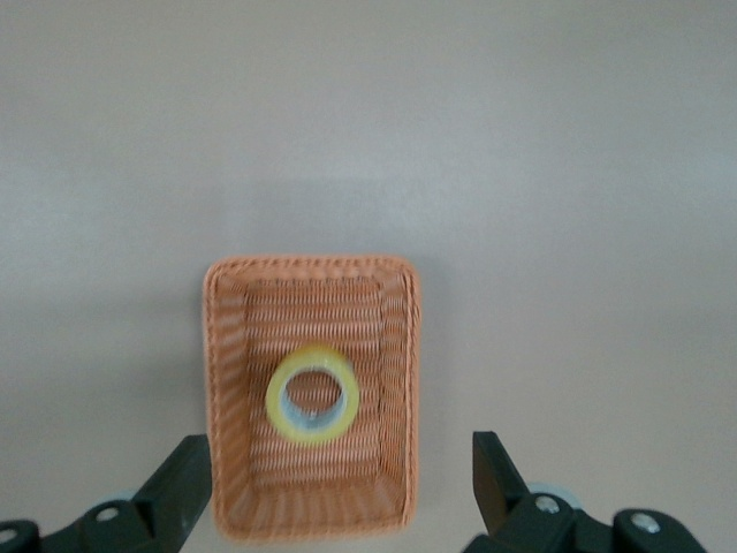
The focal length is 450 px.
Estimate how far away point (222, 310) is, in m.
0.514
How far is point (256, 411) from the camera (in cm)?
57.2
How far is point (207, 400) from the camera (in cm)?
51.0
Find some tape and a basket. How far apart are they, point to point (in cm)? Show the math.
Tape: at (303, 426), depth ≈ 55.1 cm
Basket: at (280, 489), depth ≈ 58.6 cm
Gap across the image ≈ 10.2 cm
Depth gap = 58.6 - 55.1 = 3.5 cm
Total distance = √(gap across the image² + depth gap²) = √(10.2² + 3.5²) = 10.8 cm
